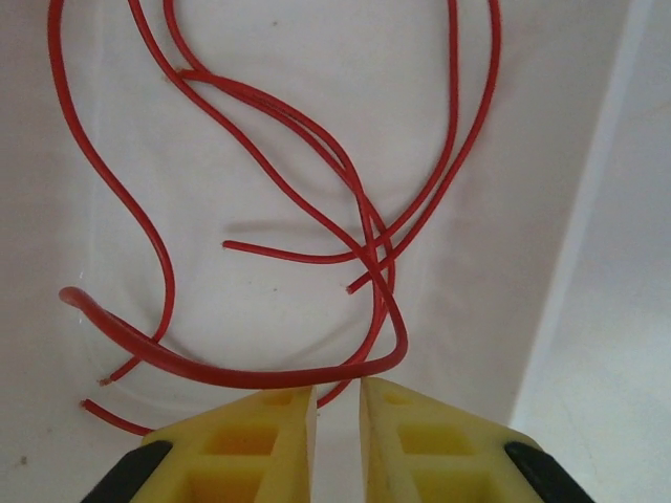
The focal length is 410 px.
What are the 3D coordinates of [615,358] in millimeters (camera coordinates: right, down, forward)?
(134, 51, 194)

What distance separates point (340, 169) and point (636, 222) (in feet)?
0.440

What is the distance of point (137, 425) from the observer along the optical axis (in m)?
0.163

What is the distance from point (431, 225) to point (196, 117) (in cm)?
9.6

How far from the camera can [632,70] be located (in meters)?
0.163

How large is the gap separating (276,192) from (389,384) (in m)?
0.092

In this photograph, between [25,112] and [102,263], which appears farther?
[102,263]

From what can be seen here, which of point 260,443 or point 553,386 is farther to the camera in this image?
point 553,386

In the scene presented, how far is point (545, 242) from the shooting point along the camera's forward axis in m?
0.176

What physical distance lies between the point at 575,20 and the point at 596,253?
0.311 ft

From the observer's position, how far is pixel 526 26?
0.492 ft

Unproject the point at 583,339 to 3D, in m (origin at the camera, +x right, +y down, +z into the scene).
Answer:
(0.116, 0.040, 0.189)

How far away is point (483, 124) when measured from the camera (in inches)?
6.12

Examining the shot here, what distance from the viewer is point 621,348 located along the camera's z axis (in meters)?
0.193

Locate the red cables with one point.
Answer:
[214,375]

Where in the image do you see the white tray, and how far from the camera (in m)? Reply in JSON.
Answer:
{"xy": [556, 263], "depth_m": 0.178}

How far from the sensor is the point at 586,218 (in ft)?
0.576

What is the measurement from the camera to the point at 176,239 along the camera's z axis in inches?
6.06
